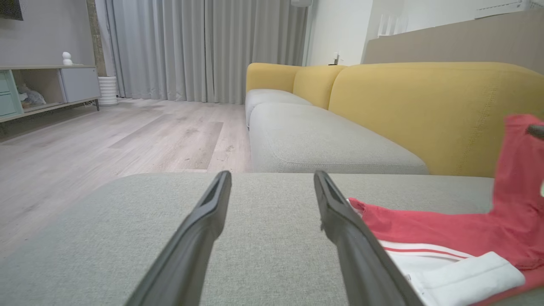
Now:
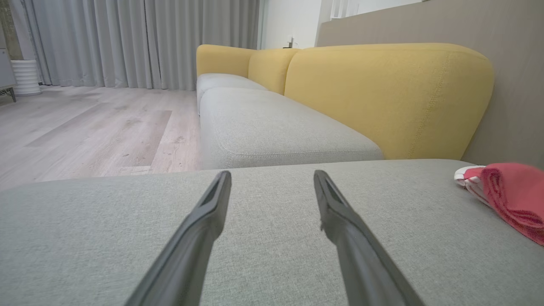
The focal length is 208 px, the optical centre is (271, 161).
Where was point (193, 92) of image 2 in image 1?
[241, 106]
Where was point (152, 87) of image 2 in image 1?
[206, 101]
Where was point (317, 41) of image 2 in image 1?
[363, 58]
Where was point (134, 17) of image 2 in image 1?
[195, 40]
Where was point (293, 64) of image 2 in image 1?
[338, 81]
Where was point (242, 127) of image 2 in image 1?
[292, 139]
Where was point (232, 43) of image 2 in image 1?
[279, 60]
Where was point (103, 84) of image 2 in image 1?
[166, 97]
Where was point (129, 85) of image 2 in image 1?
[187, 98]
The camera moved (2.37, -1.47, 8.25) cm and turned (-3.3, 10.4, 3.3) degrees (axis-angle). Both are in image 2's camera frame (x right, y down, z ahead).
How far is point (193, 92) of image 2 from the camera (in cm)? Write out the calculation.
Same point in image 1: (241, 106)
Lens distortion: small
Without the rotation = (241, 106) rotated by (3.3, -10.4, -3.3) degrees = (196, 93)
Disparity in x = 196 - 193 = 3 px, too small to triangulate
Depth by eye: about 307.7 cm
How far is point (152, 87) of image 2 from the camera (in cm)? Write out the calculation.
Same point in image 1: (206, 101)
Lens distortion: small
Without the rotation = (206, 101) rotated by (3.3, -10.4, -3.3) degrees = (156, 88)
Disparity in x = 156 - 152 = 4 px, too small to triangulate
Depth by eye: about 309.9 cm
